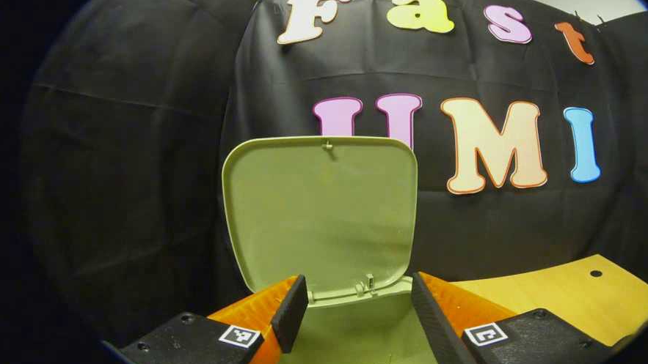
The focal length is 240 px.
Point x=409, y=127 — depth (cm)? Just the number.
54.7

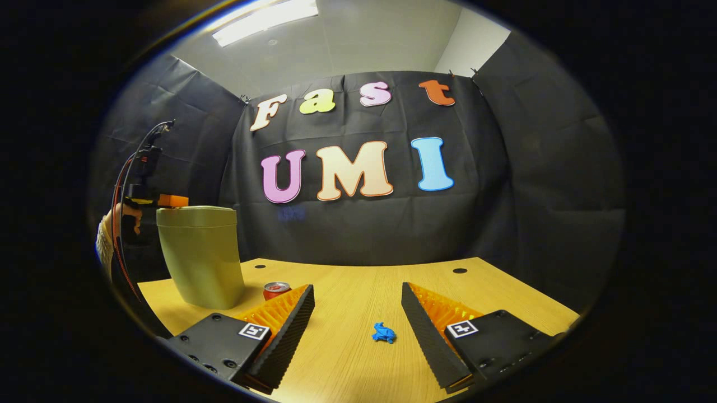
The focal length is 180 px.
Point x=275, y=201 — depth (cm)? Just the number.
87.2

